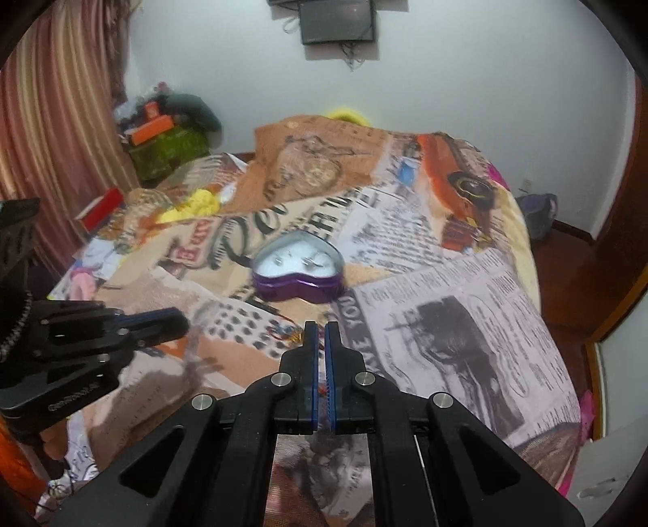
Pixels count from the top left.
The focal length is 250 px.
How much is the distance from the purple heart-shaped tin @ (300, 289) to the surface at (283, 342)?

~2.4 in.

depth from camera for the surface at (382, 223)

~14.1 in.

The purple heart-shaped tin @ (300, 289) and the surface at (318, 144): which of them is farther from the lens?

The surface at (318, 144).

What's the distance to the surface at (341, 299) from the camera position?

~10.6 in.

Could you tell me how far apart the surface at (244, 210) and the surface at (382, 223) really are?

~15.8 in.

